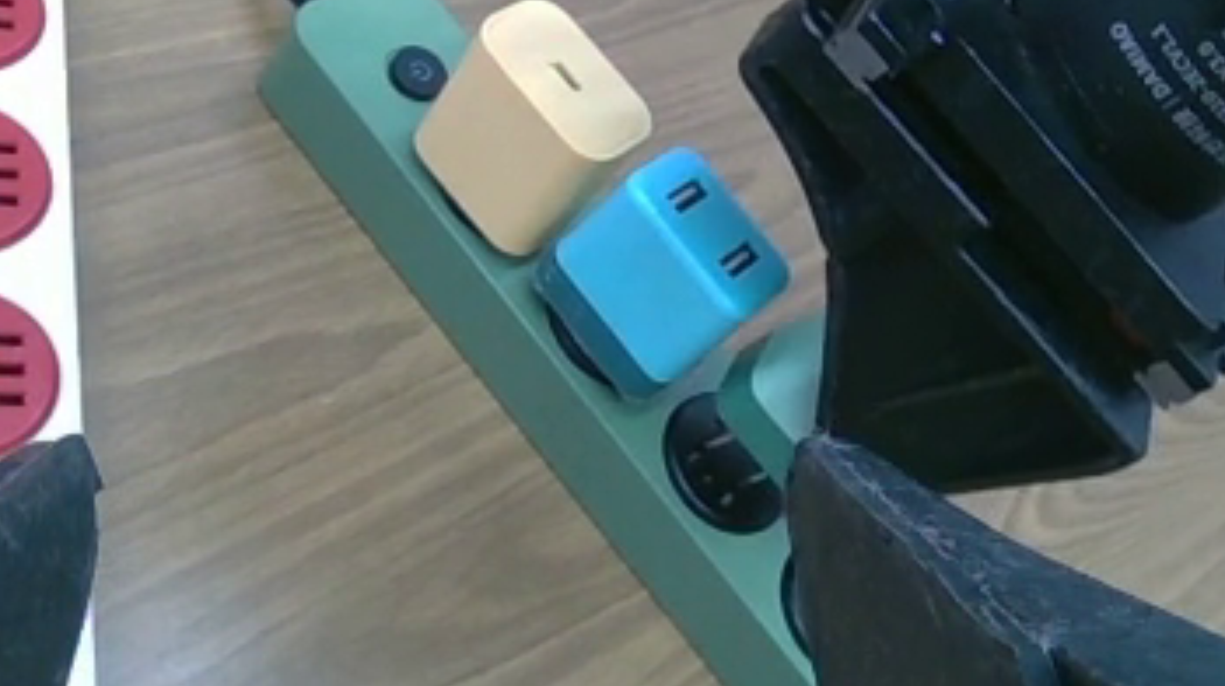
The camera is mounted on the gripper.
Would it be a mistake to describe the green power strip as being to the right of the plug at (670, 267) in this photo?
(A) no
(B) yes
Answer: (B) yes
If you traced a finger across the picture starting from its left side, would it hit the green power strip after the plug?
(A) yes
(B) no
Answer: (B) no
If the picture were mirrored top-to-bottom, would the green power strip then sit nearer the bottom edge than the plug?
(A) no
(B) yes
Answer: (B) yes
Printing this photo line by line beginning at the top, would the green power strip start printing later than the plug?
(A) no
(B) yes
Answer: (A) no
